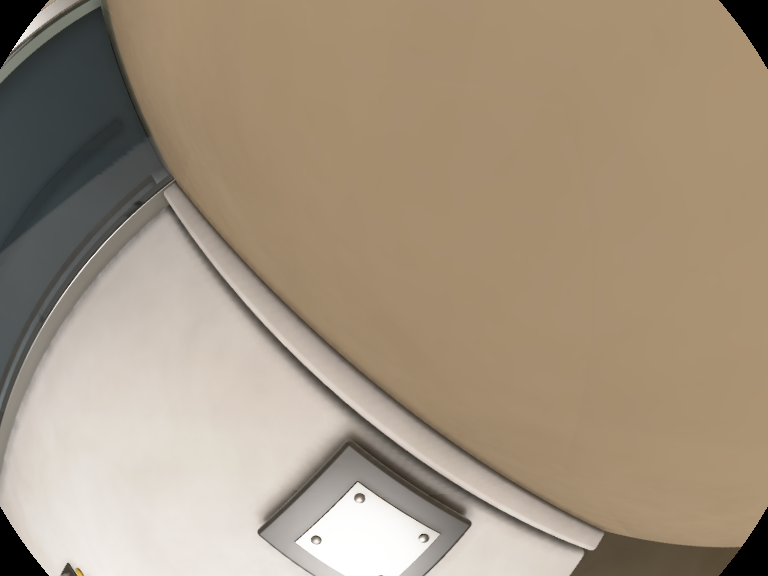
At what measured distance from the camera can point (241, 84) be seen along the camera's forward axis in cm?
7.9

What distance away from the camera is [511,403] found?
0.122 meters

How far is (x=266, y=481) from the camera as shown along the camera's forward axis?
0.317 meters

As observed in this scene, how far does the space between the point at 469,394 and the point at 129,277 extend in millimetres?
746

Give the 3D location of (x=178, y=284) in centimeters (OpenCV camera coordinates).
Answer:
(-44.0, -0.7, 45.3)

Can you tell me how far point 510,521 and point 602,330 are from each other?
19.92 inches

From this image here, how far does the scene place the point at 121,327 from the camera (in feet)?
1.270

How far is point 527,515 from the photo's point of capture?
273mm

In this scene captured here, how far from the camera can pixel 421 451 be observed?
32.5 centimetres

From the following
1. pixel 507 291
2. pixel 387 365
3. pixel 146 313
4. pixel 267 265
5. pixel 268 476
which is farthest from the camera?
pixel 146 313

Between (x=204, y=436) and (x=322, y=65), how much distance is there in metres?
0.510

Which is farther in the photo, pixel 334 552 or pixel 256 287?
pixel 256 287

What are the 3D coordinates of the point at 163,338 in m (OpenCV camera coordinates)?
(-0.440, 0.101, 0.397)

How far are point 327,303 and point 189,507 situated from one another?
0.475 meters

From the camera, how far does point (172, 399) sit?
1.146ft

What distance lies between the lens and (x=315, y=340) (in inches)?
15.23

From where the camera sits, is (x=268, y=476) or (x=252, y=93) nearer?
(x=252, y=93)

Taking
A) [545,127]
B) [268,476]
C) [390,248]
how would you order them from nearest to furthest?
1. [545,127]
2. [390,248]
3. [268,476]

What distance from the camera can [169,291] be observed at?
17.43 inches

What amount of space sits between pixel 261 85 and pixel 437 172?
0.079m

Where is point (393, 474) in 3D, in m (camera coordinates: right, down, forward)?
(0.014, 0.270, 0.321)

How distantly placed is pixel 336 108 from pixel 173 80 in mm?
200

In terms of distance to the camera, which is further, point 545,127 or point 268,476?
point 268,476
